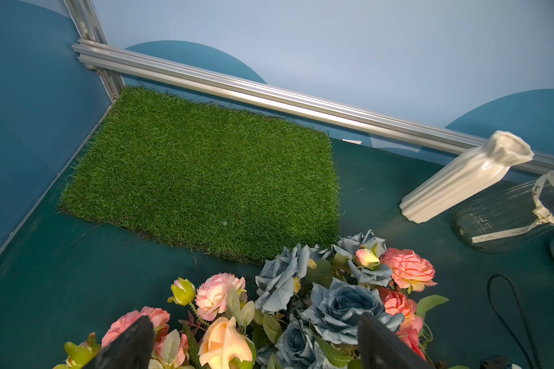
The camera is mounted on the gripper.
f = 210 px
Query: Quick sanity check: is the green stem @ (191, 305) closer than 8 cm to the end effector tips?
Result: No.
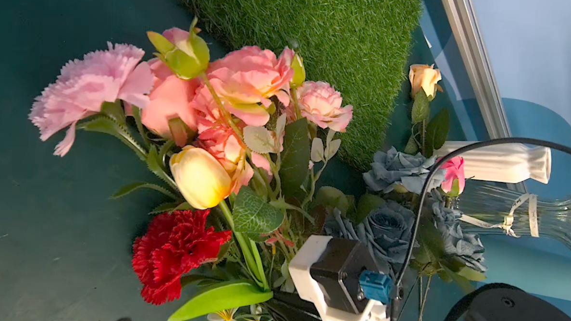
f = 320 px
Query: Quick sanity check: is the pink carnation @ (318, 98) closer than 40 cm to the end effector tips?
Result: Yes.
